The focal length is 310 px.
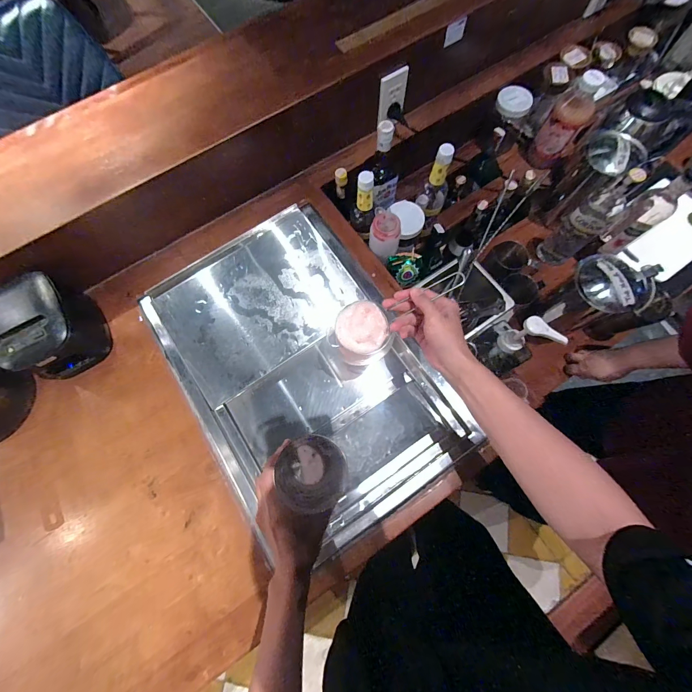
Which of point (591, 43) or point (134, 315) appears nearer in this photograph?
point (134, 315)

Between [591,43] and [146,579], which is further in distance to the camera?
[591,43]

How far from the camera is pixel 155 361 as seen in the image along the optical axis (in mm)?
634

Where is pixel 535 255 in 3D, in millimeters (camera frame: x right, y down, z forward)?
(504, -241, 833)

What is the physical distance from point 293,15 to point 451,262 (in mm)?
1087

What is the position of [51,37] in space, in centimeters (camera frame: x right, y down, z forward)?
(-80.6, -84.3, 86.0)

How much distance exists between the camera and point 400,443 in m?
0.730

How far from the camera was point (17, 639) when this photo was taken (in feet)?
1.708

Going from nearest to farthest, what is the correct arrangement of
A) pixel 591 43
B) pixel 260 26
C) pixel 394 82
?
pixel 394 82 → pixel 591 43 → pixel 260 26

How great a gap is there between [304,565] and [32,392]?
62.6 cm

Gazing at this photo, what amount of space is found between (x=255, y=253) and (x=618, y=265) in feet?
2.372

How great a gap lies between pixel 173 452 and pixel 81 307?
0.339 m

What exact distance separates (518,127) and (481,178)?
172 mm

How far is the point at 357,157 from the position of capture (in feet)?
2.479

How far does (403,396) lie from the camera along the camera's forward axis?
727 mm

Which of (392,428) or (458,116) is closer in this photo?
(392,428)

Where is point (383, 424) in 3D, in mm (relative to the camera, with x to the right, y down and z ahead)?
(90, 188, 754)

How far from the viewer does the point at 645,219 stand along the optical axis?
2.195ft

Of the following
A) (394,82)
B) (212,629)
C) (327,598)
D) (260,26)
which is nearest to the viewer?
(212,629)

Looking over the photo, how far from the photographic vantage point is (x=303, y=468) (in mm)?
506

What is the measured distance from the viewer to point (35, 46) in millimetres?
851

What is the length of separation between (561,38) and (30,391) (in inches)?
56.89

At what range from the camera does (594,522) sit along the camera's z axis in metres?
0.327
